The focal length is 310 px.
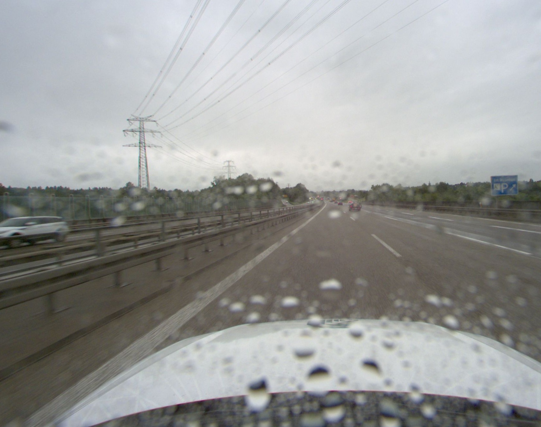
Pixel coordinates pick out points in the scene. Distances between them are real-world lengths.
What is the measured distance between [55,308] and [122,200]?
132 ft

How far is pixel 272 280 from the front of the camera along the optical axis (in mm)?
6494

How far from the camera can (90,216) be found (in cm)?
3717

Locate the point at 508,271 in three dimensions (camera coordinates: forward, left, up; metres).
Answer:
(5.99, -5.11, -1.26)

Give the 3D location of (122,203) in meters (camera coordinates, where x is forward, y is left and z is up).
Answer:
(42.50, 17.45, 1.29)

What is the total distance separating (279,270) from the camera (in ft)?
24.1

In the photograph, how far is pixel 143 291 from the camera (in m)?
5.97

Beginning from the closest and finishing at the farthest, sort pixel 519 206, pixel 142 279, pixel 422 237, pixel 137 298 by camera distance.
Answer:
1. pixel 137 298
2. pixel 142 279
3. pixel 422 237
4. pixel 519 206

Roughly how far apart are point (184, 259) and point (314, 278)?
162 inches

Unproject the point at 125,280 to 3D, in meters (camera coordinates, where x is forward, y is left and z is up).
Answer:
(6.60, 2.63, -1.24)

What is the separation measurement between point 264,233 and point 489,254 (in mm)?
10475

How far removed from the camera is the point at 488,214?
2706 centimetres

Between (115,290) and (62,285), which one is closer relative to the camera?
(62,285)

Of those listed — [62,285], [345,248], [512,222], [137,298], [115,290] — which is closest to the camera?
[62,285]

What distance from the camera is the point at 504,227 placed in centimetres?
1508

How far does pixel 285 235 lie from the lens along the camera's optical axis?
15504 mm

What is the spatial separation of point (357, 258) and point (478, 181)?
2415cm

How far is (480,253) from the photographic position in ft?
26.8

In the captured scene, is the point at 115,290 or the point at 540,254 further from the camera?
the point at 540,254

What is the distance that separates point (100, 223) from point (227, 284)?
36.1 m

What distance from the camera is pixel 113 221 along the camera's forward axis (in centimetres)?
4015

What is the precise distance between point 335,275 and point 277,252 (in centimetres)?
362

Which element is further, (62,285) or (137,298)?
(137,298)
